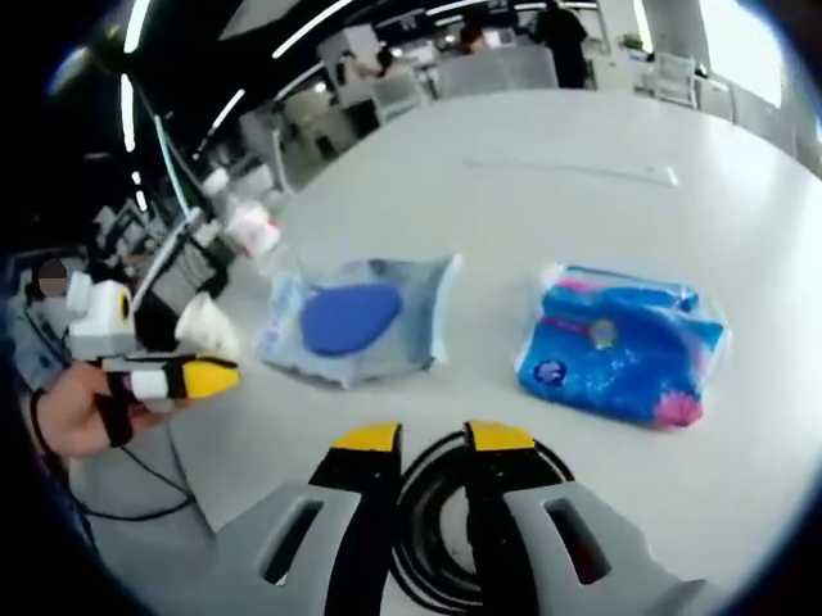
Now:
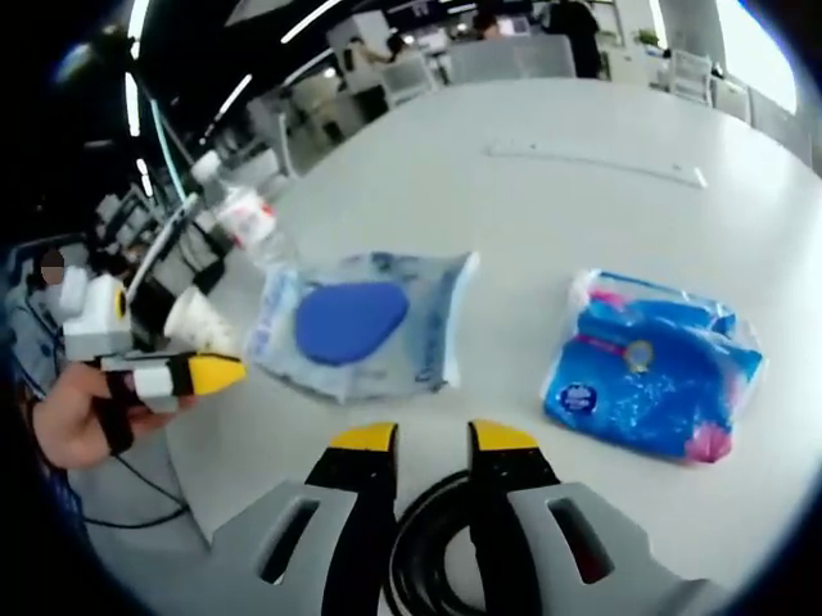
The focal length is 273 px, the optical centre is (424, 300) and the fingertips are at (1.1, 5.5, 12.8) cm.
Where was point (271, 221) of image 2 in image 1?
[276, 232]
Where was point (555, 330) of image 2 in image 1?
[524, 313]
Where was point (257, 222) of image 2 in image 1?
[264, 233]
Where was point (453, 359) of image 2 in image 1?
[441, 343]
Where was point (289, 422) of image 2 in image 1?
[296, 409]
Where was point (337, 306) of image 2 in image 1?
[338, 306]
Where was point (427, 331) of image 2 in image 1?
[418, 322]
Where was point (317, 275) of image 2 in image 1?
[320, 280]
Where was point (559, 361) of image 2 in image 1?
[531, 340]
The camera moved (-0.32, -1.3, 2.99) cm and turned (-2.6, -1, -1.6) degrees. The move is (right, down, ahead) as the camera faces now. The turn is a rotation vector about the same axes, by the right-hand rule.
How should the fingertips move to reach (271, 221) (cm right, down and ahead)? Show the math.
In image 1: (276, 232)
Lens distortion: too large to triangulate
Depth by eye ≈ 25.3 cm
Right of the camera ≈ -16.6 cm
Down from the camera ≈ -8.6 cm
From the fingertips = (right, down, depth) - fingertips = (-16.6, -8.6, 25.3) - (1.1, 5.5, 12.8) = (-17.7, -14.1, 12.5) cm
Would closing now pinch that exact spot? no
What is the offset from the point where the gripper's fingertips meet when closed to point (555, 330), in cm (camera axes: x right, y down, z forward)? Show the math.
In image 1: (524, 313)
Lens distortion: small
Corrected for the turn = (524, 313) rotated by (2.6, 1, 1.6) degrees = (529, 304)
Parallax in x = 529 - 555 = -26 px
Pixels from centre = 529 - 424 = 105 px
Depth = (focal length × move right - pixels from centre × move ahead) / parallax = (273 × (-0.32) - 105 × 2.99) / (-26) = (-87.36 - 313.95) / (-26) = -401.31 / (-26) = 15.4 cm
Right of the camera ≈ 8.1 cm
Down from the camera ≈ 1.8 cm
From the fingertips = (right, down, depth) - fingertips = (8.1, 1.8, 15.4) - (1.1, 5.5, 12.8) = (7.0, -3.7, 2.6) cm
Would closing now pinch that exact spot? no
